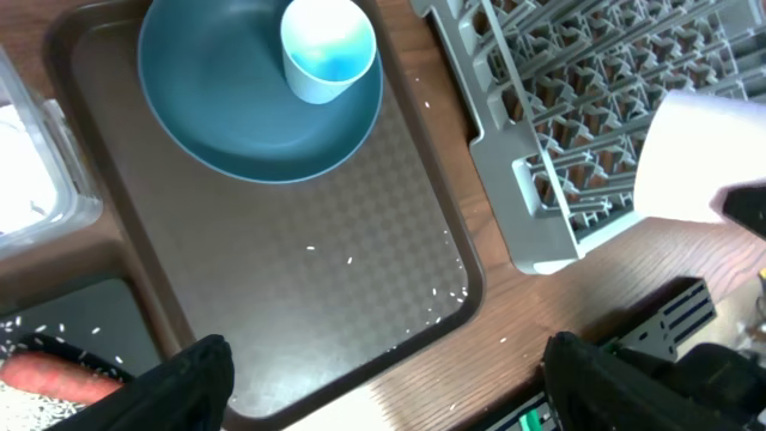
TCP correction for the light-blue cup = 0.052 metres left and 0.070 metres up
